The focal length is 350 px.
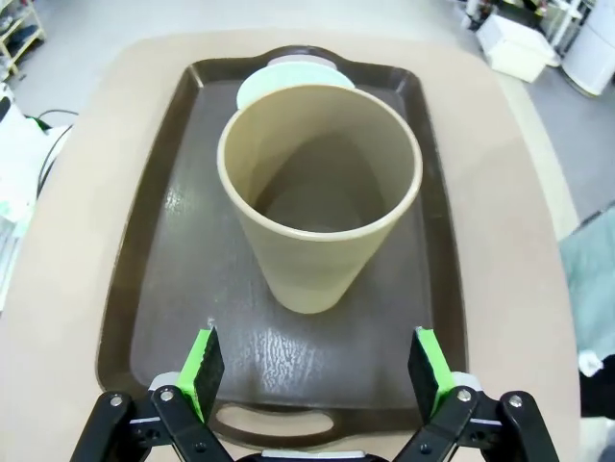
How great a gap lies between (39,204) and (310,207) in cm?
31.5

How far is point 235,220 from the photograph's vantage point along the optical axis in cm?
31.1

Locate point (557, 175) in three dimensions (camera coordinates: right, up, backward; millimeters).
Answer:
(1318, 355, -1502)

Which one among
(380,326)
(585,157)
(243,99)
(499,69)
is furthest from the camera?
(499,69)

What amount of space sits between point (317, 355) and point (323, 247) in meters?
0.154

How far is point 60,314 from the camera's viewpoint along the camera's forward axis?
26.8 centimetres

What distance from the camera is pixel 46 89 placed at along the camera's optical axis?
5.429 feet

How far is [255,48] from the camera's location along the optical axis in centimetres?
43.8

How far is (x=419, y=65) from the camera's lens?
17.11 inches

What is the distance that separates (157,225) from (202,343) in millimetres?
216

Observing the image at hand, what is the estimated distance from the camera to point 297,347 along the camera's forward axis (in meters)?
0.263

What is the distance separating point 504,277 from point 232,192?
0.912 feet

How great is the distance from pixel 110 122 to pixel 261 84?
20.9 cm

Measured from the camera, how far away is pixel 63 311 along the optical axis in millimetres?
270

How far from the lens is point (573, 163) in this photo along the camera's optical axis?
5.072 ft

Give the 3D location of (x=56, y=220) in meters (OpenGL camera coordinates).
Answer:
(-0.276, 0.024, -0.310)

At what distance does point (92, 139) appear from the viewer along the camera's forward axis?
14.22 inches

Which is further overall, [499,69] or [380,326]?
[499,69]

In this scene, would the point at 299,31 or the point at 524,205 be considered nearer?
the point at 524,205

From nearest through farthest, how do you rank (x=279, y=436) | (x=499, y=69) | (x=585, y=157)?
1. (x=279, y=436)
2. (x=585, y=157)
3. (x=499, y=69)

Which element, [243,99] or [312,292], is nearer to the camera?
[312,292]

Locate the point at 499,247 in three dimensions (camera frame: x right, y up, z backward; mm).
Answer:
(189, -5, -312)

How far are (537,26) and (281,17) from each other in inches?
67.36
